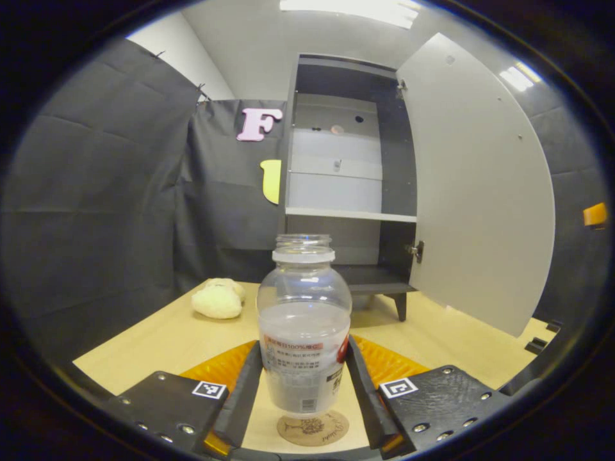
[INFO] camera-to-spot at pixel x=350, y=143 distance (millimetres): 752
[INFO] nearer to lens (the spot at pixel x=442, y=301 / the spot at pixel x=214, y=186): spot at pixel x=442, y=301
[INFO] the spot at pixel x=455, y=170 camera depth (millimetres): 331
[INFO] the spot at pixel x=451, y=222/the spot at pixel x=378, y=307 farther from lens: spot at pixel x=378, y=307
